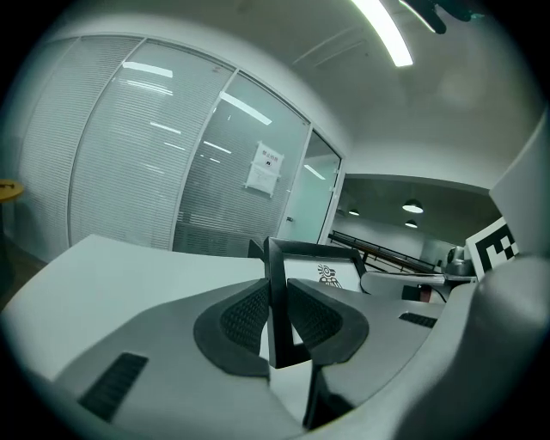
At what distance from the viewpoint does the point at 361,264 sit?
0.149 m

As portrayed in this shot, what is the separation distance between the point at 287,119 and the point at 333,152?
1.101 meters

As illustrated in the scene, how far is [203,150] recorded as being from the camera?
38.15 inches

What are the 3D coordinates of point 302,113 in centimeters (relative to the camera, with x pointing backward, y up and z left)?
(-139.9, 135.9, -33.5)

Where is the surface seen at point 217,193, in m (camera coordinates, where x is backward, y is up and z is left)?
(-1.134, 0.231, 0.550)

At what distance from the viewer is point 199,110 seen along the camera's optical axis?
0.844 metres

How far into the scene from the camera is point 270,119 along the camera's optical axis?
1223mm

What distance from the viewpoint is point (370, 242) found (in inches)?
224.92

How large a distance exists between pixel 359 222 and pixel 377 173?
538.0 cm

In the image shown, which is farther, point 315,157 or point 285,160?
point 315,157

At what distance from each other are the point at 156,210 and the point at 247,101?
4.393 ft

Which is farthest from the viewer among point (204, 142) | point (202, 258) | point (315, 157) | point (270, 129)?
point (315, 157)

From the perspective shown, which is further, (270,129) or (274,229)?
(274,229)

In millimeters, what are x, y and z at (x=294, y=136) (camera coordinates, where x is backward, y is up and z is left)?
(-1440, 1018, -213)

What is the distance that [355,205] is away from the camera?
19.402ft

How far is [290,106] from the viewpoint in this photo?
1306 mm

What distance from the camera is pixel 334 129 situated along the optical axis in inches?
71.53

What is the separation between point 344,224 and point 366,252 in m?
5.707

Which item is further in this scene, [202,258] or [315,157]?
[315,157]

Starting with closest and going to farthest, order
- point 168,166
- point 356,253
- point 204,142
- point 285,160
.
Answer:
1. point 356,253
2. point 168,166
3. point 204,142
4. point 285,160

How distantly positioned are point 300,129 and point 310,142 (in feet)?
1.117

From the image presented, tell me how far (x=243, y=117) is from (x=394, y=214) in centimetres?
691.8

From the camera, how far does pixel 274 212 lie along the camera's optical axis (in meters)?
1.543
